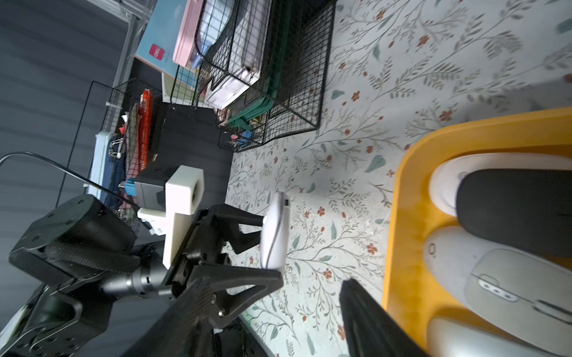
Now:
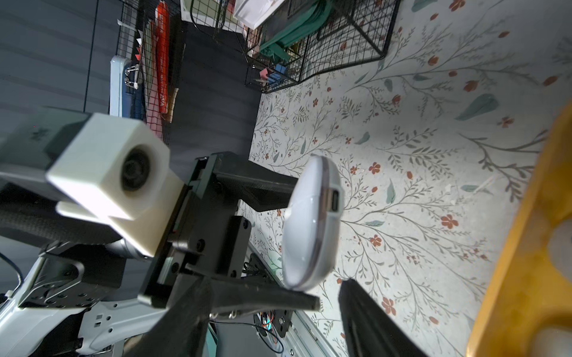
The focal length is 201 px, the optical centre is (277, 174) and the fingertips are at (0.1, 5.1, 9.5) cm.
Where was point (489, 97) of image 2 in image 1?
[380, 157]
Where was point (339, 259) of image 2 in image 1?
[303, 296]
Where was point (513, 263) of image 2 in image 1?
[393, 258]
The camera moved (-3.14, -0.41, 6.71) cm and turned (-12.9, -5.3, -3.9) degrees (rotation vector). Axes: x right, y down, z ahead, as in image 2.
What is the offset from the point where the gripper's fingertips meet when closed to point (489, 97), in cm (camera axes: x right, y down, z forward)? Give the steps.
In image 1: (380, 157)
Lens distortion: small
Corrected for the turn = (380, 157) rotated by (12.9, 5.3, 3.9) degrees = (413, 116)
Parallax in x = 413 − 489 = -76 px
Pixels from centre = 413 − 277 = 136 px
Depth = (focal length × move right − pixels from centre × move ahead) / parallax = (201 × (-3.14) − 136 × 6.71) / (-76) = (-631.14 − 912.56) / (-76) = -1543.7 / (-76) = 20.3 cm
Right of the camera ≈ 21.7 cm
Down from the camera ≈ -7.3 cm
From the fingertips = (right, down, depth) − fingertips = (21.7, -7.3, 20.3) − (0.1, 5.1, 9.5) = (21.6, -12.4, 10.8) cm
Between the fingers? no
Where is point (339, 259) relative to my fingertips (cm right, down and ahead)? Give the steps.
In image 1: (303, 296)
Lens distortion: small
Corrected for the turn = (303, 296) rotated by (12.9, 5.3, 3.9) degrees = (312, 244)
Parallax in x = 312 − 339 = -27 px
Pixels from centre = 312 − 277 = 35 px
Depth = (focal length × move right − pixels from centre × move ahead) / parallax = (201 × (-3.14) − 35 × 6.71) / (-27) = (-631.14 − 234.85) / (-27) = -865.99 / (-27) = 32.1 cm
Right of the camera ≈ 10.0 cm
Down from the camera ≈ 12.7 cm
From the fingertips = (right, down, depth) − fingertips = (10.0, 12.7, 32.1) − (0.1, 5.1, 9.5) = (9.9, 7.6, 22.6) cm
Between the fingers? no
